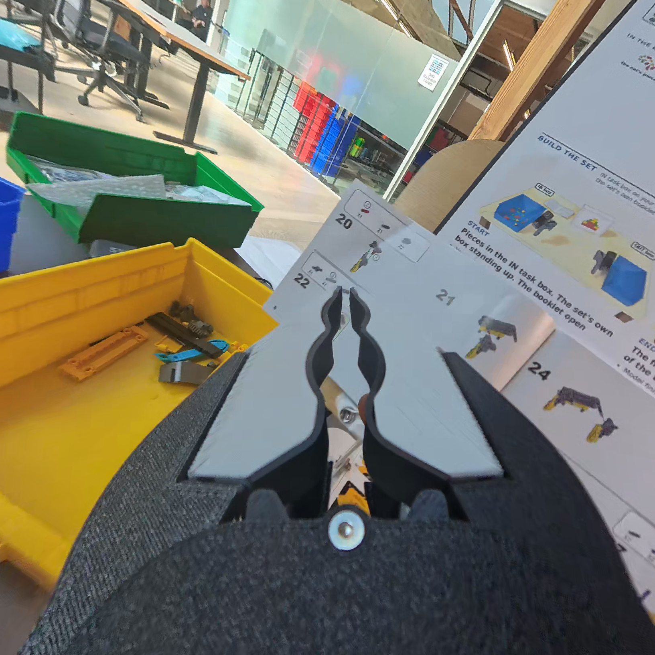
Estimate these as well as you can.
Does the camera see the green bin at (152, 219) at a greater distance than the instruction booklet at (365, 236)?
Yes.
